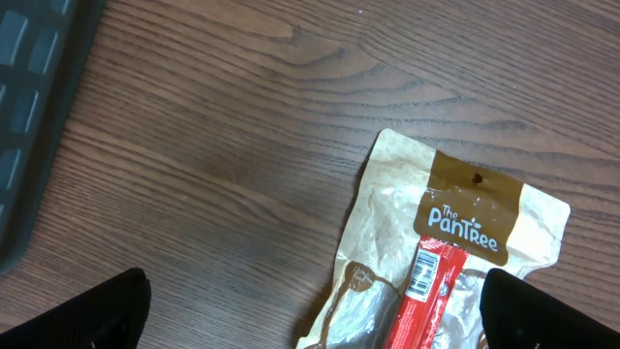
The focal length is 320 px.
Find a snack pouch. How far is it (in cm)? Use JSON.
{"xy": [429, 195], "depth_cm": 21.9}
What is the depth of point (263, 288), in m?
0.242
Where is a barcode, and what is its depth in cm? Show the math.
Location: (427, 260)
Endpoints: (416, 298), (430, 252)
Apparent span = √((430 − 416)² + (298 − 252)²) = 48 px
Actual span ≈ 3.2 cm
Depth = focal length × actual span / apparent span = 320 × 3.2 / 48 = 21.3 cm
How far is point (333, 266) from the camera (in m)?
0.241
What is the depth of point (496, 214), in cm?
22.1
